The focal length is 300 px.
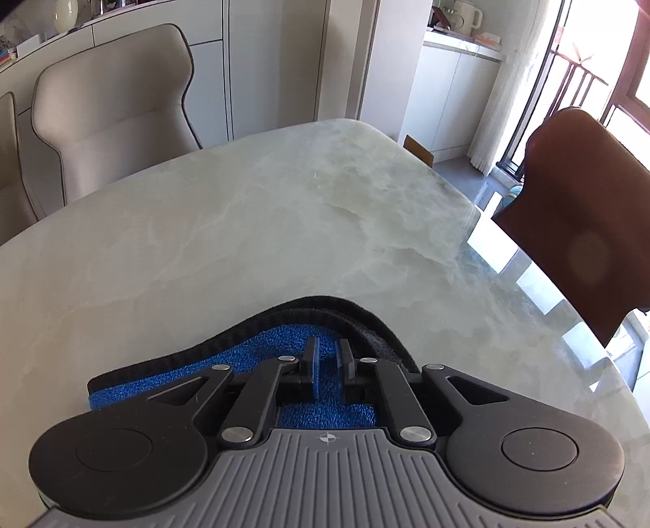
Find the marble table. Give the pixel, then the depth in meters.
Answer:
[284,211], 0.262 meters

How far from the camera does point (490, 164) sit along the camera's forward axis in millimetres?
1866

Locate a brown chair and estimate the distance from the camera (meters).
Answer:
(581, 228), 0.460 meters

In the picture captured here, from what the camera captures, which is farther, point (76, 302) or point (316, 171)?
point (316, 171)

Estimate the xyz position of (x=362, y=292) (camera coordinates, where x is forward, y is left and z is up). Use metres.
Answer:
(0.219, -0.024, -0.013)

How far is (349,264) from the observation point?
9.20 inches

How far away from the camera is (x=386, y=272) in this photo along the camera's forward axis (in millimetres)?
232

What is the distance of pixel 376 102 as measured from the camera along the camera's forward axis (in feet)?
3.316

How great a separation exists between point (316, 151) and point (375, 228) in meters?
0.131

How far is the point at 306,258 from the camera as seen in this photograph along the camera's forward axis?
232 mm

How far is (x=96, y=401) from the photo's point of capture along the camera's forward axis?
0.386ft

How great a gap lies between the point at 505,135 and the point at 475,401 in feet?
7.385

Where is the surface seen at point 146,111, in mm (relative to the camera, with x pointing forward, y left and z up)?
(622, 482, 435)

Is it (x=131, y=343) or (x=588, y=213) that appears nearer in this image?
(x=131, y=343)

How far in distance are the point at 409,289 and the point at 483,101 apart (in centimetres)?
207.3

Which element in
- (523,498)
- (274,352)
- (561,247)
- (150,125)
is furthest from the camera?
(150,125)

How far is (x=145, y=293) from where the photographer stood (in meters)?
0.198

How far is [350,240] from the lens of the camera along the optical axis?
9.79 inches

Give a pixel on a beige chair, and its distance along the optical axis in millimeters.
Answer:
(114, 110), 561 millimeters

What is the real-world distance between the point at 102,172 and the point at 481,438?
0.909 m

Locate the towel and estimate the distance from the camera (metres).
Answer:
(264, 345), 0.162 metres
